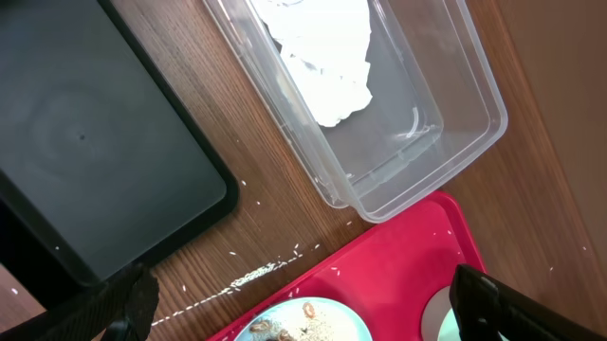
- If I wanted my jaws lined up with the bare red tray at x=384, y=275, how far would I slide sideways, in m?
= right 0.103
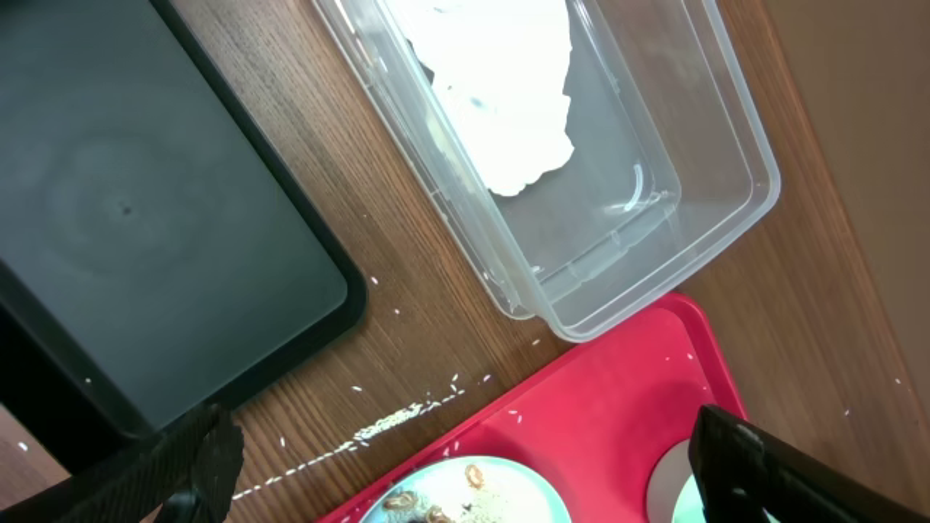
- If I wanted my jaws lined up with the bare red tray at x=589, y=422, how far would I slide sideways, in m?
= right 0.103
